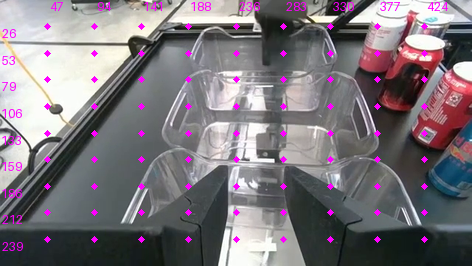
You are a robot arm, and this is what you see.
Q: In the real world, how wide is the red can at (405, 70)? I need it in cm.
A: 5.8cm
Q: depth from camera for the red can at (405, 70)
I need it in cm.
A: 38.9cm
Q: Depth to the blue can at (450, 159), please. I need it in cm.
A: 29.8cm
